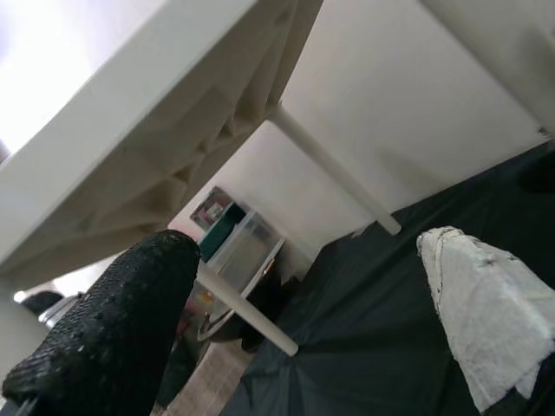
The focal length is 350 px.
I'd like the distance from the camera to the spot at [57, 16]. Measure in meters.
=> 0.876 meters
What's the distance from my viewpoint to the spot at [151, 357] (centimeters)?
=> 7.1 centimeters
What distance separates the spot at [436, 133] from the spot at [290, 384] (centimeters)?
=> 53.7 centimeters
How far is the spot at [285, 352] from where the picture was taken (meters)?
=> 0.703 meters
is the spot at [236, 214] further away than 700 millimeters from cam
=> Yes
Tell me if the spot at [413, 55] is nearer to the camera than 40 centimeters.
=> No
